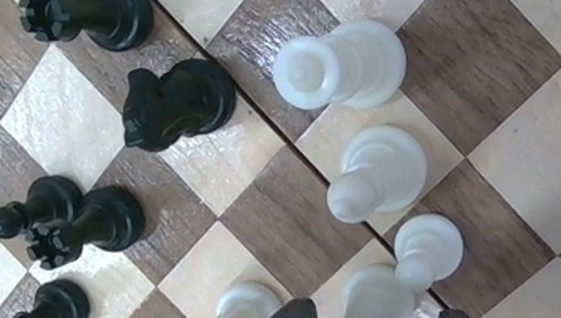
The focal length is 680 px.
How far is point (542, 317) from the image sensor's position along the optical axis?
0.149 metres

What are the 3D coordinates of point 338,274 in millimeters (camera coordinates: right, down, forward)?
(15, 29, 169)

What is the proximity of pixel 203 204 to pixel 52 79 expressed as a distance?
2.00 inches

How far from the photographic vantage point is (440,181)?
0.154 m

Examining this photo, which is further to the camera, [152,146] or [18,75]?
[18,75]

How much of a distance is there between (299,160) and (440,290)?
0.152 ft

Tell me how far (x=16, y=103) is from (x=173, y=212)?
0.052 meters

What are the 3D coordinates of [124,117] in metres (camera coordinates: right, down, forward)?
(-0.031, -0.008, 0.150)

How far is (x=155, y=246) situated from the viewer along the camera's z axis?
189 mm

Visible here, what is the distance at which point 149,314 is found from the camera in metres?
0.195

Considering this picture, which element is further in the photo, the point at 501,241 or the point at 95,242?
the point at 95,242

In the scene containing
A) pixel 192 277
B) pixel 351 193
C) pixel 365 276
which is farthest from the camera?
pixel 192 277

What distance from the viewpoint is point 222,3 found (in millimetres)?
167

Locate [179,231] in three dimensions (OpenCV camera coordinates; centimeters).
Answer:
(-2.6, 1.9, 18.5)

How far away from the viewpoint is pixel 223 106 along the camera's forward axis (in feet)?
0.543

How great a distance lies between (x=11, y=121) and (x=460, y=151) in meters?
0.122

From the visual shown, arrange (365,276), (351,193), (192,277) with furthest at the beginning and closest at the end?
(192,277)
(365,276)
(351,193)

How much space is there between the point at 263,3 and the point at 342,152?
0.038 m

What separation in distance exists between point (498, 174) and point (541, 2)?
0.038 meters

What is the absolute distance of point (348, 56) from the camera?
0.133 meters

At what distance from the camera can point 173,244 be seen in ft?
0.612

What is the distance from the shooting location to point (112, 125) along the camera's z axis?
186 mm
